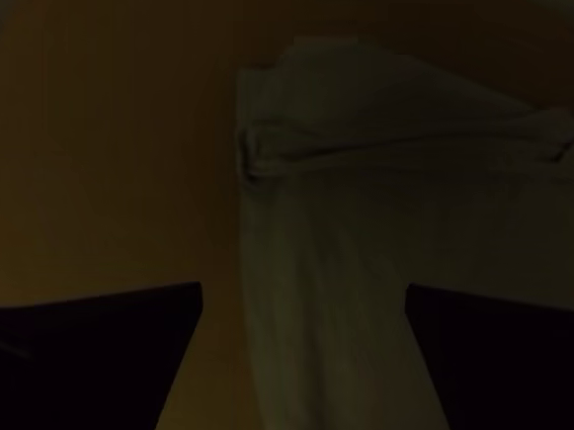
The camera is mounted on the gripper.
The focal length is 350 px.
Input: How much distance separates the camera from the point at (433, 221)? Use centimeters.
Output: Approximately 25.6 cm.
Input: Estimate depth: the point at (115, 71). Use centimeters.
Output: I'd say 24.3 cm.
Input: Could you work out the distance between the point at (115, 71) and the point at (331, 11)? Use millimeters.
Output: 207 mm or so.
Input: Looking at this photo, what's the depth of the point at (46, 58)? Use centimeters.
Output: Around 23.5 cm.
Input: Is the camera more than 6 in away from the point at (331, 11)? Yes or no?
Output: Yes
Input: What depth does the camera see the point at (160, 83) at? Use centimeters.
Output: Around 24.8 cm.
